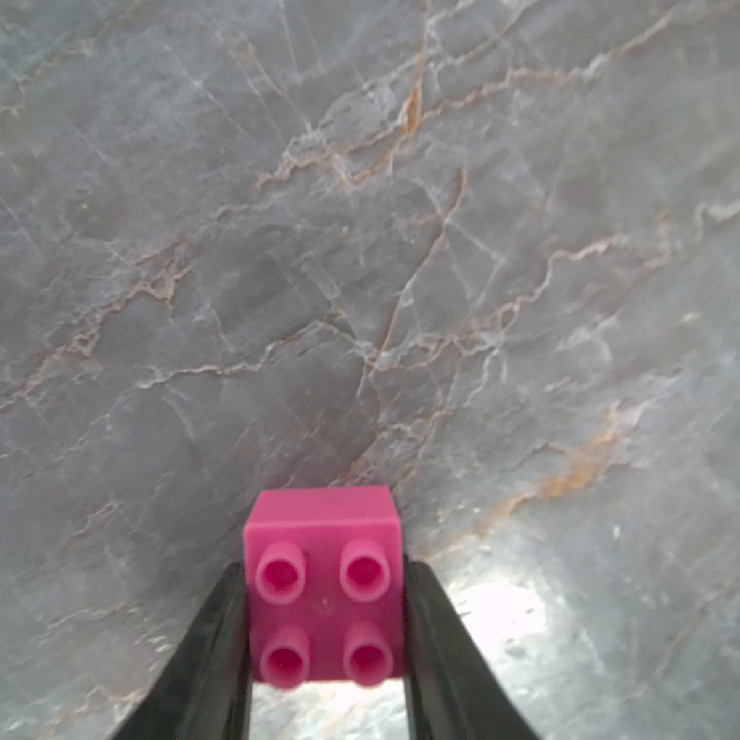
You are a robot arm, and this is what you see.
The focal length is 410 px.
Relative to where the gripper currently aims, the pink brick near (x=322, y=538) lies 0 mm to the right and 21 mm up.
